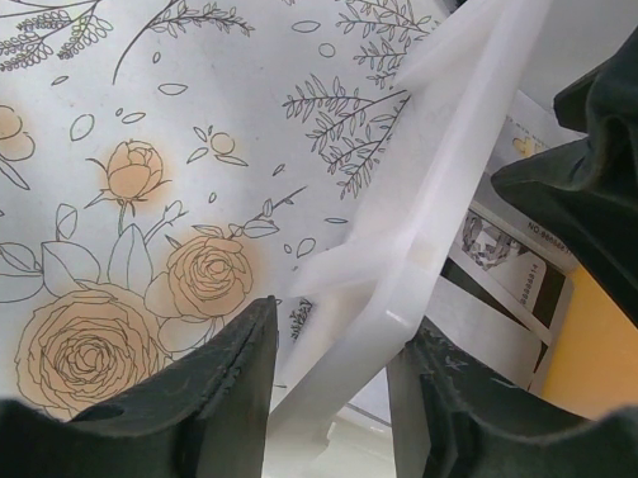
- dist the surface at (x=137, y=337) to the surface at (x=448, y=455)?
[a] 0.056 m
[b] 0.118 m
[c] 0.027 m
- [b] 0.118 m
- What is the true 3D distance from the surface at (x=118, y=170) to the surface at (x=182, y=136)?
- 0.023 m
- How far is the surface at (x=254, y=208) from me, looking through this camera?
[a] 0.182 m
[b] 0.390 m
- [a] 0.182 m
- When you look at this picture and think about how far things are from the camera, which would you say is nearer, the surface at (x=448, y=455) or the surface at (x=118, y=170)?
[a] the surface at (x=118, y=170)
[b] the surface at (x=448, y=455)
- [b] the surface at (x=448, y=455)
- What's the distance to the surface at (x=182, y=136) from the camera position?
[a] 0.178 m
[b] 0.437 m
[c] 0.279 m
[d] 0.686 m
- [a] 0.178 m
